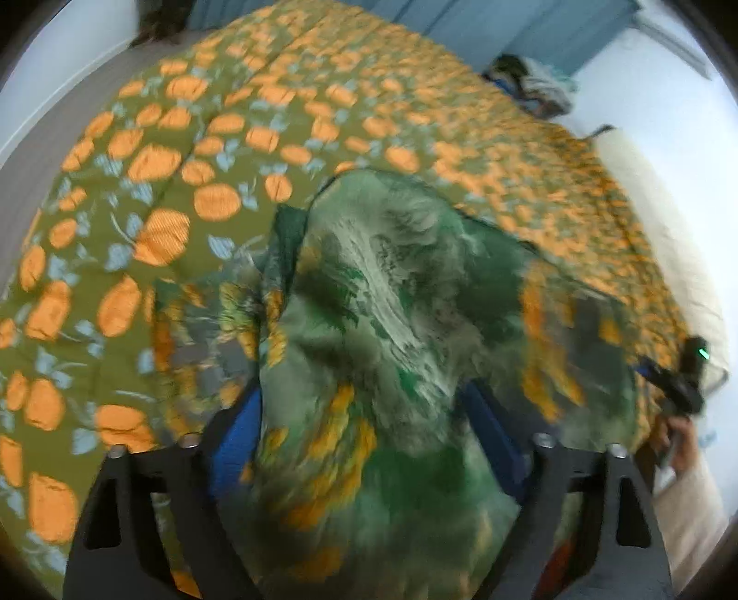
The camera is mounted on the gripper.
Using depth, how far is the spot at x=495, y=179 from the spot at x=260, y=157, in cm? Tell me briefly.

Roughly 41.1 centimeters in a straight line.

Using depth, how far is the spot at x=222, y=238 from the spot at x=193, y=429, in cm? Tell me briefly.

Roughly 12.8 centimeters in a straight line.

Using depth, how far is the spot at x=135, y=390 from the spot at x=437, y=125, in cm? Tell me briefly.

Roughly 56.3 centimeters in a straight line.

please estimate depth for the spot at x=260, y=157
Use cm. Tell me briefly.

22.4 centimeters.

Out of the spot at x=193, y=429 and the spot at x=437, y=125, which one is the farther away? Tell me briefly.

Probably the spot at x=437, y=125.

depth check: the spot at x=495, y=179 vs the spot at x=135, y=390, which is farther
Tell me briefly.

It would be the spot at x=495, y=179.

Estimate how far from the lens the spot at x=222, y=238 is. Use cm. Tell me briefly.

18.0 centimeters from the camera.

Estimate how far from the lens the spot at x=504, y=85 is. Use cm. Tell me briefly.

Somewhere near 157.3 centimeters.

